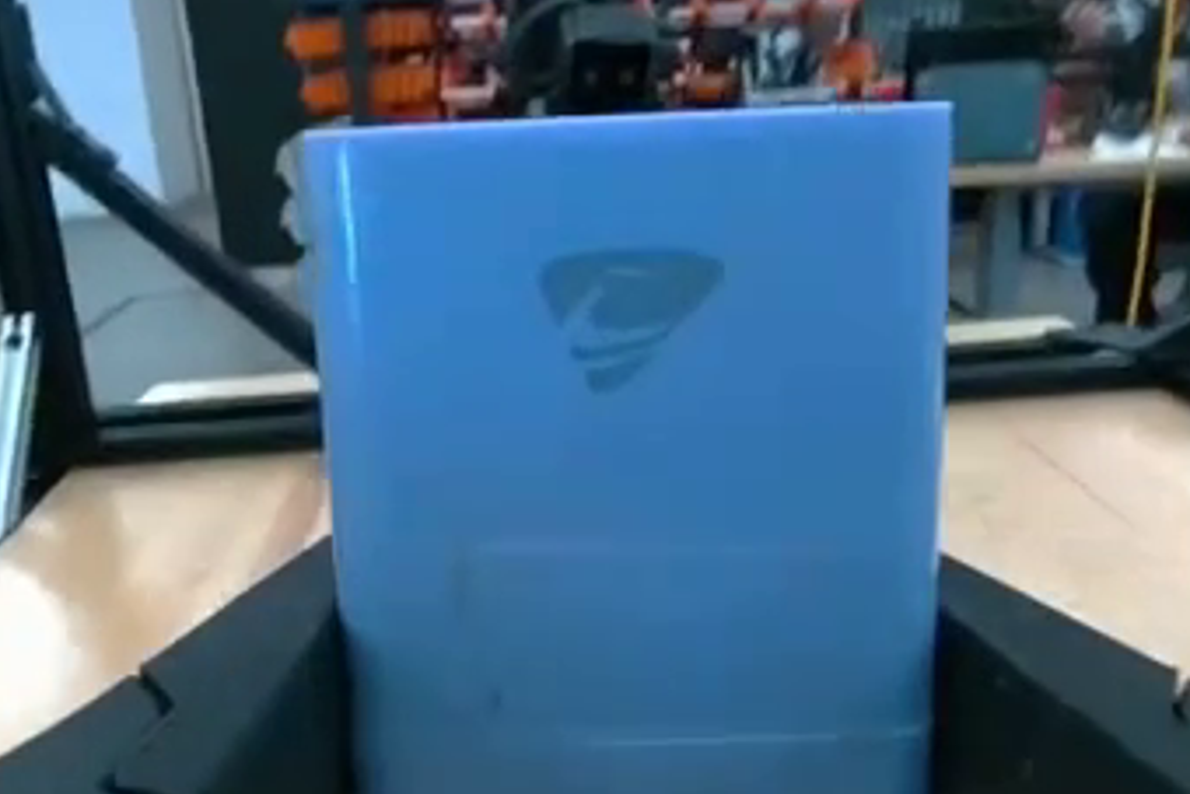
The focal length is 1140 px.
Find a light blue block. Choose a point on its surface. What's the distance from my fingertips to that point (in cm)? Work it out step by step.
Where the fingertips would meet: pixel (617, 581), depth ≈ 10.9 cm
Light blue block: pixel (642, 466), depth ≈ 8.2 cm
Ahead = object depth - fingertip depth = 8.2 - 10.9 = -2.7 cm
Right of the fingertips ≈ -0.1 cm
Down from the fingertips ≈ -1.3 cm
Straight-line distance = √(ahead² + right² + down²) = √((-2.7)² + (-0.1)² + (-1.3)²) = 3.0 cm
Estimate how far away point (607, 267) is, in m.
0.080
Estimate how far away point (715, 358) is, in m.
0.081
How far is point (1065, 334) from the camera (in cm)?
78.3
